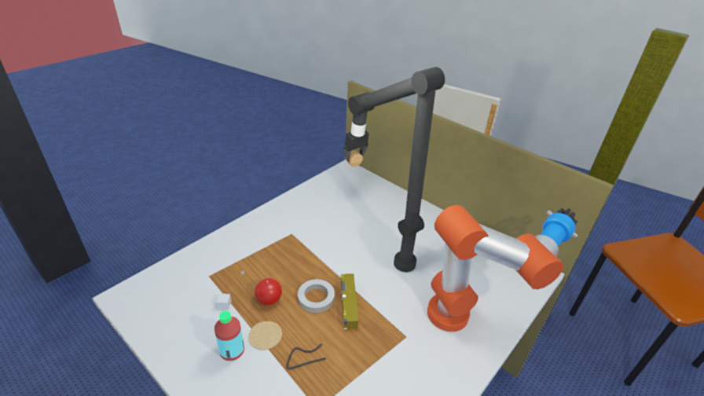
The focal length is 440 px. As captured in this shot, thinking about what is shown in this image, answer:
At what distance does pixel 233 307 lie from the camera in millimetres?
1350

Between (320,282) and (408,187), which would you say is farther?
(320,282)

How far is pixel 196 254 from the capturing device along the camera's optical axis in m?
1.524

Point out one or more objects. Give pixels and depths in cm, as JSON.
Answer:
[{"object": "coaster", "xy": [265, 335], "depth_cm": 126.9}, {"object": "box", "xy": [349, 301], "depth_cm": 134.1}, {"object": "bottle", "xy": [229, 336], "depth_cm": 114.2}]

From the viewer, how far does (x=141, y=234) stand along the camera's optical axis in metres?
2.533

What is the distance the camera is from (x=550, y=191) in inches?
56.22

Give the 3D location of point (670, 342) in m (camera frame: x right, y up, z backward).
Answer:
(1.530, -0.692, -2.100)

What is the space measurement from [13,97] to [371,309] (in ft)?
5.455

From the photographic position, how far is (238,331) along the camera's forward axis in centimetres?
115.9

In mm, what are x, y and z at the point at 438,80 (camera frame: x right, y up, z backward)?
(223, 301, -1122)

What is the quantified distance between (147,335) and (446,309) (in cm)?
86.5

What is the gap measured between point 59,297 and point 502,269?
2.077 meters

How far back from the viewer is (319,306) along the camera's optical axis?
1339 mm

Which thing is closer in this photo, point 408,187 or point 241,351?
point 241,351

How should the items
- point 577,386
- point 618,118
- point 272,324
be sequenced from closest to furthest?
1. point 272,324
2. point 618,118
3. point 577,386

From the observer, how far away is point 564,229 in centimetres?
119.4

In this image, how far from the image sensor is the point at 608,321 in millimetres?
2181

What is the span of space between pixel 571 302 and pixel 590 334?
0.196 meters
